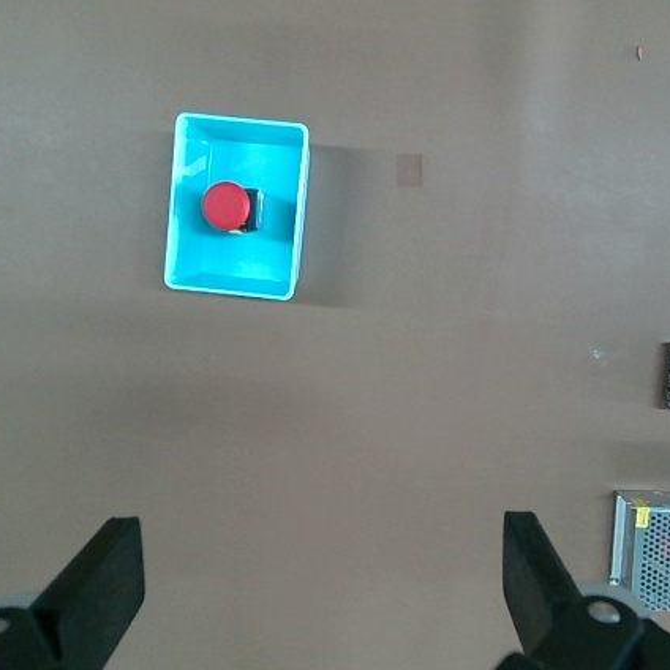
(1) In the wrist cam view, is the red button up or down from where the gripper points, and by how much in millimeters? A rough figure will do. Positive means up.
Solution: +109
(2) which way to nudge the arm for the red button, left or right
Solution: left
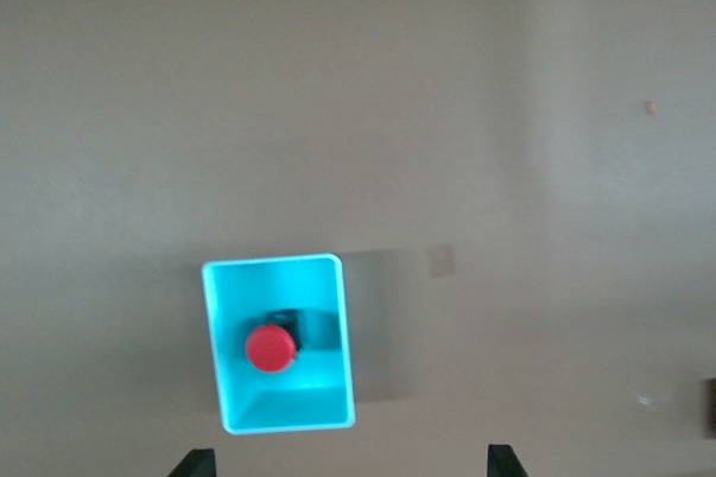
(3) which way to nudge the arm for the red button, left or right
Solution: left
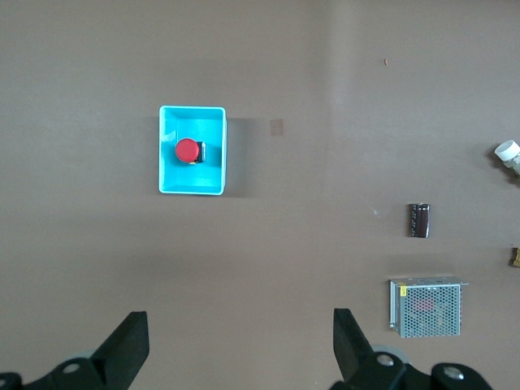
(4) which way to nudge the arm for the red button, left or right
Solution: left
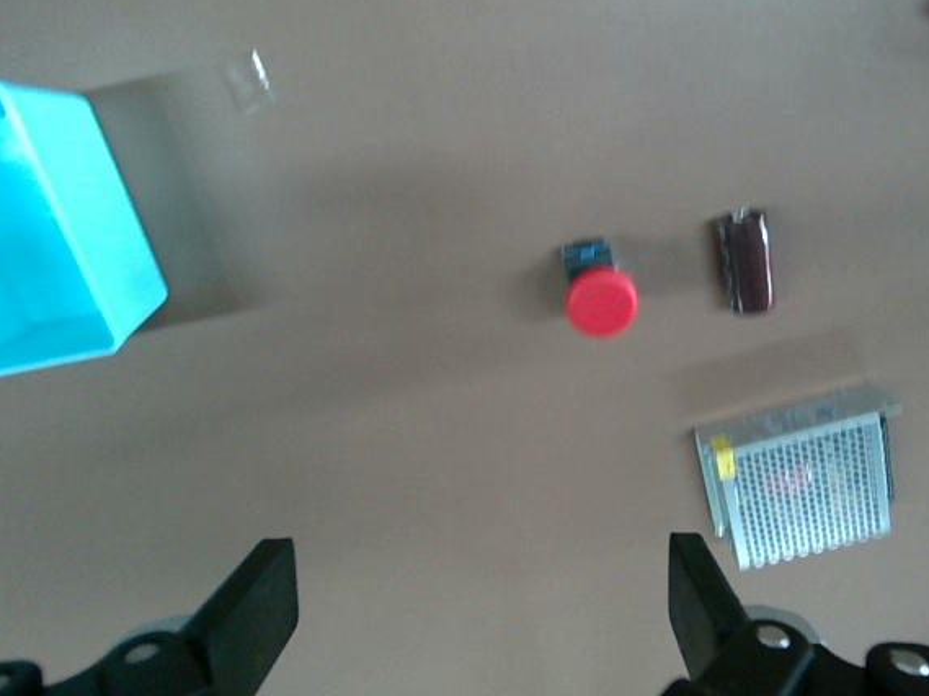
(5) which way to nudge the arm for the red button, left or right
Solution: right
